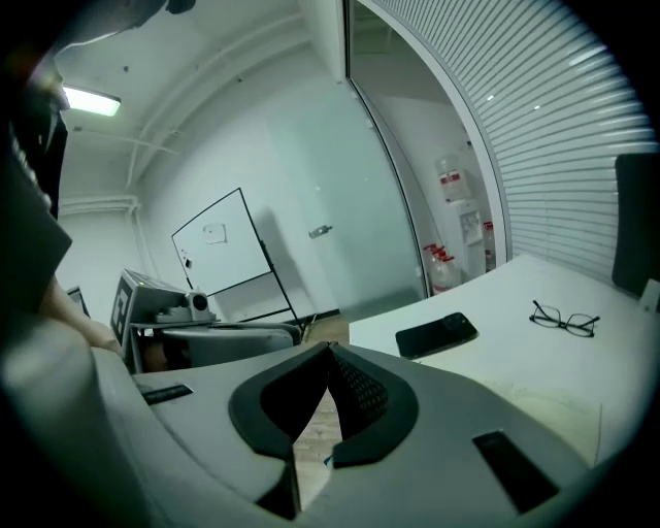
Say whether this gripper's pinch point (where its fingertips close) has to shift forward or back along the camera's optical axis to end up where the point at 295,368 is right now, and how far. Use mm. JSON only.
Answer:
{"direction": "back", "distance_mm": 37}

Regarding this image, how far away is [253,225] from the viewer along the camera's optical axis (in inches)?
54.06

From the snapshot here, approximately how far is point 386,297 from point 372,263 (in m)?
0.383

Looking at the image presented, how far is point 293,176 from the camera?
49.85 inches

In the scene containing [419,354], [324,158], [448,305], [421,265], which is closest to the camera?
[419,354]

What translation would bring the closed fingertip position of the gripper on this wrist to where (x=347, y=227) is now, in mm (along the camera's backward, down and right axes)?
(-1231, -362, 152)

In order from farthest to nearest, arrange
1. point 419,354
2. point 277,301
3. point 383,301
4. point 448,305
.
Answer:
point 277,301 → point 383,301 → point 448,305 → point 419,354

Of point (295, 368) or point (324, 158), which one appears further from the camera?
point (324, 158)

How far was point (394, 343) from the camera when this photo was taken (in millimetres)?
276

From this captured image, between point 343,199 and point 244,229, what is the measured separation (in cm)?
97.1

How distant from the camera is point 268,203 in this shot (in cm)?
157.9

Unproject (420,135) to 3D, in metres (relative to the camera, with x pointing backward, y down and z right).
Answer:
(-1.239, -1.347, 0.950)

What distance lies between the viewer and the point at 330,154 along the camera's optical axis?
1.181 m

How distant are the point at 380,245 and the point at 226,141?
217.1cm

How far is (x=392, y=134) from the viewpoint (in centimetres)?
126.9

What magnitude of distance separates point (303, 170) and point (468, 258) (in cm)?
179.3

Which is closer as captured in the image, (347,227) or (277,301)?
(347,227)

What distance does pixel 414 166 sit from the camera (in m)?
1.337

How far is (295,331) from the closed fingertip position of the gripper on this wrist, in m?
0.020

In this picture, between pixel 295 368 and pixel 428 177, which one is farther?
pixel 428 177

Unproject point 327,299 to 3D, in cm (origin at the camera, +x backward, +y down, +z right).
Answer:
(-181.0, 43.7, -3.6)

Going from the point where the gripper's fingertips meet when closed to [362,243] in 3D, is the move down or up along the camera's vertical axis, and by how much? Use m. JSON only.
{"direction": "up", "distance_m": 0.220}

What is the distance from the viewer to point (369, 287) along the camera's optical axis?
1.461 m

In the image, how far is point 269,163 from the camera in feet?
4.805

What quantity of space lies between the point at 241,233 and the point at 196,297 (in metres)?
1.477

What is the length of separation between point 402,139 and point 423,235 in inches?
40.98

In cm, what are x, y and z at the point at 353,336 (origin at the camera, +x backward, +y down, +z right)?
(-34.6, 17.5, 5.4)
